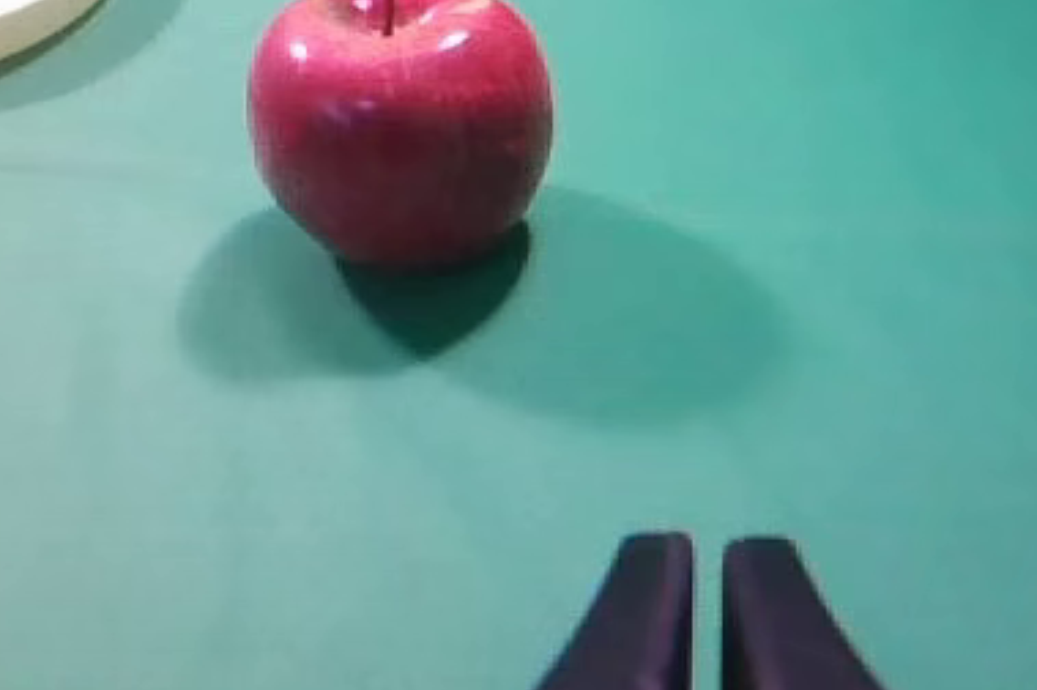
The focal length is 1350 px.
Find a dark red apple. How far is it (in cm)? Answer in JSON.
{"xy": [400, 83], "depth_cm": 32.8}
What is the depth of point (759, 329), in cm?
36.0
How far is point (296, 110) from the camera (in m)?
0.331
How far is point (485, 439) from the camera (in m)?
0.324
